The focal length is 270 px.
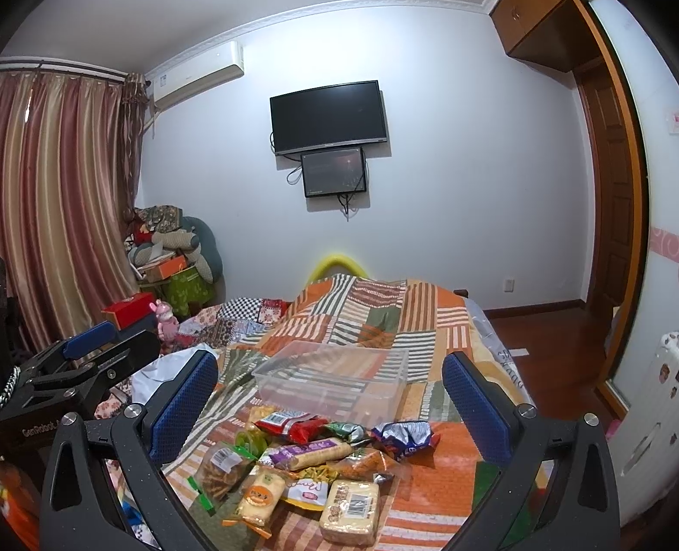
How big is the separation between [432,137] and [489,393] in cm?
178.9

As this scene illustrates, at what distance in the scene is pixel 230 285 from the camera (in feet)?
6.50

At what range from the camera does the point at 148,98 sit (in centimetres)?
156.6

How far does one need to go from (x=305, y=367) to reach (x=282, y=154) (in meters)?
1.47

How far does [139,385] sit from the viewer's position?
64.9 centimetres

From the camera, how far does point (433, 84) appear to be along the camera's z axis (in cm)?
137.6

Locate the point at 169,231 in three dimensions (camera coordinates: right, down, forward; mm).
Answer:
(-1288, -339, 1721)

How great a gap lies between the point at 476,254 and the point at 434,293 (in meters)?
1.01

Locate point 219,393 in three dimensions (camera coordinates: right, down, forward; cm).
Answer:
(-25.3, 25.1, 48.9)

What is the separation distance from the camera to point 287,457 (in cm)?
27.4

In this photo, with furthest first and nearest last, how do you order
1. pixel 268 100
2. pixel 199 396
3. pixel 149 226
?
pixel 149 226
pixel 268 100
pixel 199 396

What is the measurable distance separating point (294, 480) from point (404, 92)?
6.337ft

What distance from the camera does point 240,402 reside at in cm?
46.3

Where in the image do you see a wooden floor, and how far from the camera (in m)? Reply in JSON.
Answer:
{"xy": [541, 335], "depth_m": 1.441}

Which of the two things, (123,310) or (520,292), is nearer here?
(123,310)

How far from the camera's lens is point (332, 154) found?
5.066ft

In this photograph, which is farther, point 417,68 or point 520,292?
point 520,292

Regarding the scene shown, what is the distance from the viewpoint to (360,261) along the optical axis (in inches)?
71.20
